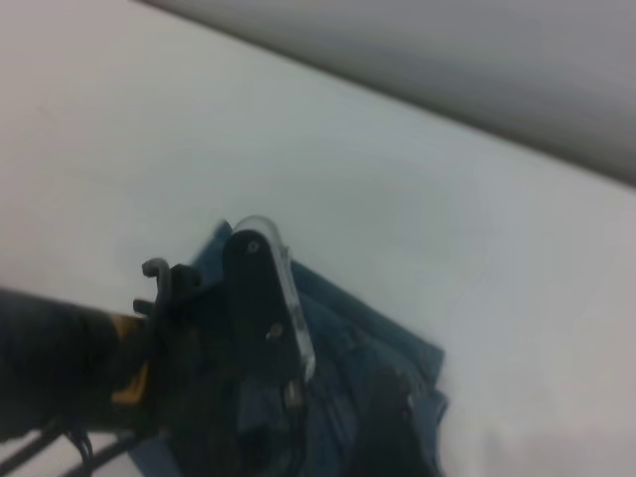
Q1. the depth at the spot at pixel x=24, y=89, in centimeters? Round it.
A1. Its depth is about 66 cm.

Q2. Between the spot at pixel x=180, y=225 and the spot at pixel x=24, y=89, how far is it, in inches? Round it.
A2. The distance is about 10 in.

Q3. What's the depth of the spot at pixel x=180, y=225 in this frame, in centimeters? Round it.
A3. The camera is 56 cm from the spot at pixel x=180, y=225.

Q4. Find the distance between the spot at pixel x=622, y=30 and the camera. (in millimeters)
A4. 417 mm or so.

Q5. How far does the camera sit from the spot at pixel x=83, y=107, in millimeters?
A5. It's about 636 mm away.

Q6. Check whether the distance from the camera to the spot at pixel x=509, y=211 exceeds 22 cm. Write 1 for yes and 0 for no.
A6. 1

